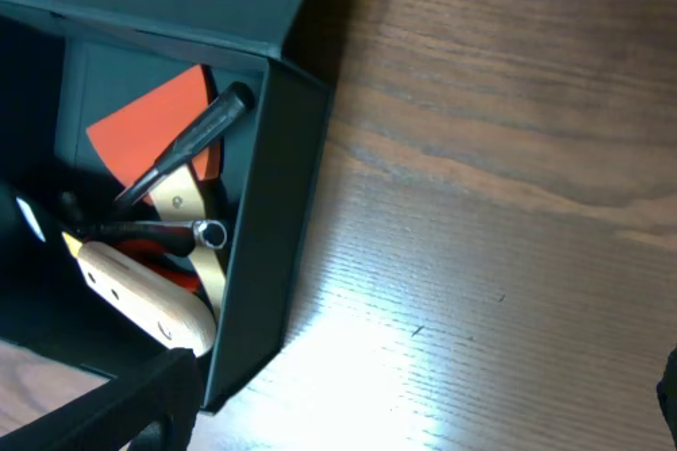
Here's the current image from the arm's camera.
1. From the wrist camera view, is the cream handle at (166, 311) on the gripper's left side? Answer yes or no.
Yes.
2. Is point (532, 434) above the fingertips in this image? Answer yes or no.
No.
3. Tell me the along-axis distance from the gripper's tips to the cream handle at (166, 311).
4 inches ahead.
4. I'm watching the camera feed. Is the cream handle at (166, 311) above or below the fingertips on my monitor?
The cream handle at (166, 311) appears above the fingertips in the picture.
